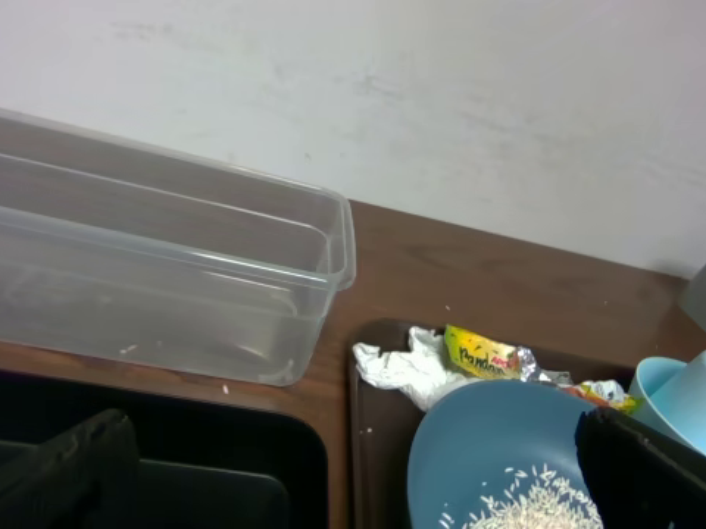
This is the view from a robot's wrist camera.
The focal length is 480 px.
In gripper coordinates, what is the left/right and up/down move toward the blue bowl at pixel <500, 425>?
9.2cm right, then 15.0cm down.
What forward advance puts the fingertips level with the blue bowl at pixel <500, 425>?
15.4cm.
